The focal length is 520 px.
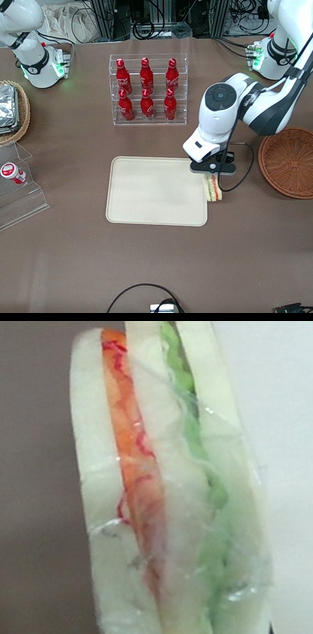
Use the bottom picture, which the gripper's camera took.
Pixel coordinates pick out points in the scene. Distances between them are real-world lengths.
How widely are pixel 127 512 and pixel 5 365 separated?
24.8 cm

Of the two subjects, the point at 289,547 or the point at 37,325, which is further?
the point at 37,325

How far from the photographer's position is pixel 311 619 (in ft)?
1.046

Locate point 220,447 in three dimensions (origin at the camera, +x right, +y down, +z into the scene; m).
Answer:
(0.018, -0.008, 0.143)

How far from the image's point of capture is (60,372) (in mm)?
343

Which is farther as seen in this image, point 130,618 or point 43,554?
point 43,554

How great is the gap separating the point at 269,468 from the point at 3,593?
0.639 ft

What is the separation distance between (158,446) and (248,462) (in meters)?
0.025

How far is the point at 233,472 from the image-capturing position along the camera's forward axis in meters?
0.139

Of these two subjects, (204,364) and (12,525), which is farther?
(12,525)

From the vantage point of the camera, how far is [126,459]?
14.3 centimetres

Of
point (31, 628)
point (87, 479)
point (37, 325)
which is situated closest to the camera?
point (87, 479)

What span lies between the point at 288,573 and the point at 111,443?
20.8 centimetres

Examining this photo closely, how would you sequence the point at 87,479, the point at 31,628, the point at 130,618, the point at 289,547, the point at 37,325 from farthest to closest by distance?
the point at 31,628 → the point at 37,325 → the point at 289,547 → the point at 87,479 → the point at 130,618

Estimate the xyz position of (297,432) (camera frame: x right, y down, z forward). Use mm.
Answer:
(87, -28, 310)

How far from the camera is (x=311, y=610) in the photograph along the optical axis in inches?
12.53

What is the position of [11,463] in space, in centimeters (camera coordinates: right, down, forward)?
(-9.3, -1.0, 35.7)

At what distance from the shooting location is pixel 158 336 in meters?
0.172

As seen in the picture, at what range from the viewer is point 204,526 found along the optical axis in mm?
131

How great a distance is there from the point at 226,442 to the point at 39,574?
248 millimetres

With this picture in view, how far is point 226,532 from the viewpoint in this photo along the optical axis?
130mm

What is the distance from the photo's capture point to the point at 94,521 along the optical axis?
135 mm

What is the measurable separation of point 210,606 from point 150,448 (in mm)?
46
